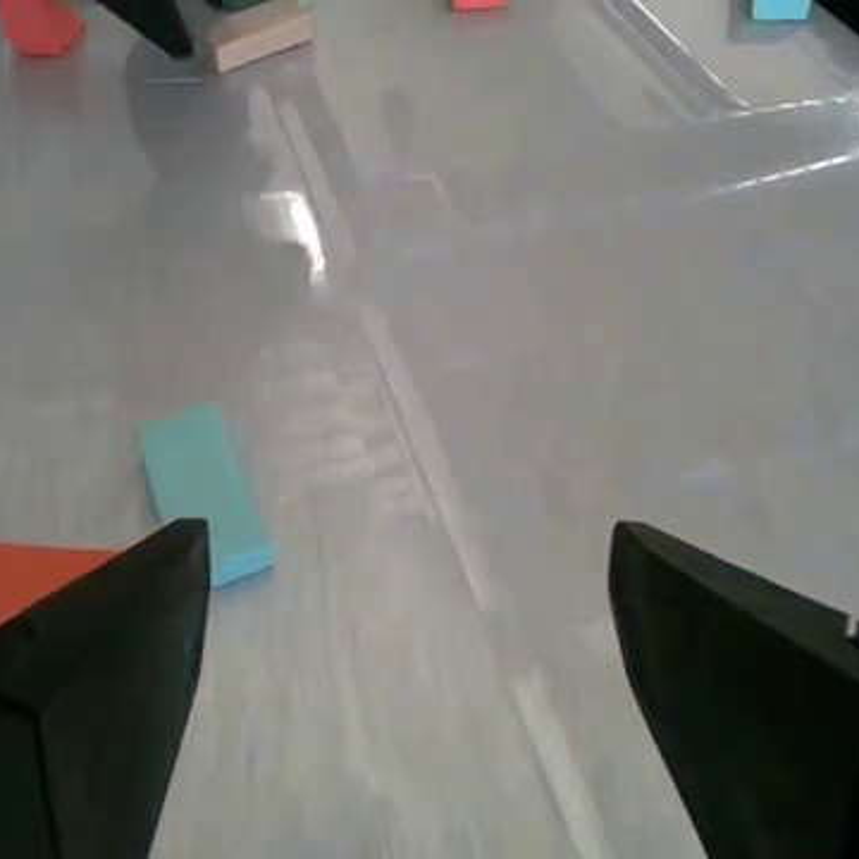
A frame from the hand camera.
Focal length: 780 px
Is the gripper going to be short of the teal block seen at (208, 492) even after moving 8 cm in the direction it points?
Yep
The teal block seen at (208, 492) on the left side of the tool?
Yep
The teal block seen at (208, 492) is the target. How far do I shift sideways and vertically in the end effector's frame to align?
Left by 5.1 cm and down by 5.3 cm
